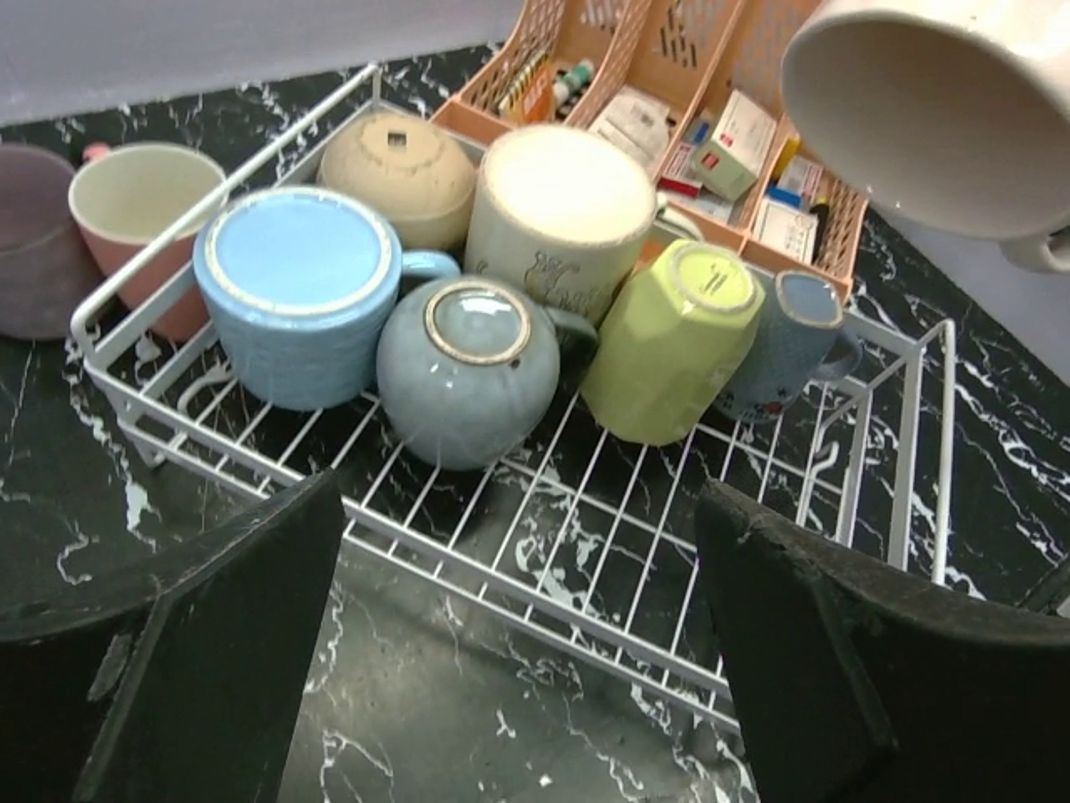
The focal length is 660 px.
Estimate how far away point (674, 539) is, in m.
0.43
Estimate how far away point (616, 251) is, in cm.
34.7
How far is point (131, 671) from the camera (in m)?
0.07
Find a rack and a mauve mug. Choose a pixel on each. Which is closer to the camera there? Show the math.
Rack: pixel (565, 539), depth ≈ 41.7 cm
Mauve mug: pixel (50, 271), depth ≈ 37.2 cm
Depths: 37.2 < 41.7
Closer: mauve mug
